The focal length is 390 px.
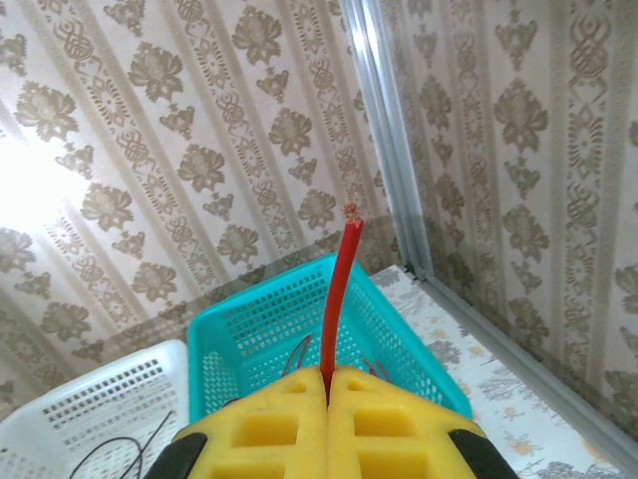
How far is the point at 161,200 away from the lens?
56.1cm

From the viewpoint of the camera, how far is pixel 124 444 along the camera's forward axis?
0.546 metres

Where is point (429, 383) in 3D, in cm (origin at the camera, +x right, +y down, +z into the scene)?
(10.9, 14.7, 39.6)

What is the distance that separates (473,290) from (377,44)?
1.298ft

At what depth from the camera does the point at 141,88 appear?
498 mm

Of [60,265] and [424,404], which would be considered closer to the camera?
[424,404]

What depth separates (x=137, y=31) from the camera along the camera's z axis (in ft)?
1.551

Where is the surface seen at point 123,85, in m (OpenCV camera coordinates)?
(-0.253, -0.195, 0.490)

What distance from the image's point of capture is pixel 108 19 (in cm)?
45.8

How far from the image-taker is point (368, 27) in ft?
1.747

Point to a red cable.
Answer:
(339,288)

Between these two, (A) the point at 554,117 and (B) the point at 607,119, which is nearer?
(B) the point at 607,119

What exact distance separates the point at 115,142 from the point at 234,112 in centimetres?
16.3

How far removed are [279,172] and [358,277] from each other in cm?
20.4

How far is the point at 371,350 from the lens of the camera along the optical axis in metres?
0.558

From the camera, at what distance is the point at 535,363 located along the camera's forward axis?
503 millimetres

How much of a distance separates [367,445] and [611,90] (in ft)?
1.086

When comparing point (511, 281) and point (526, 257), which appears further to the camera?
point (511, 281)
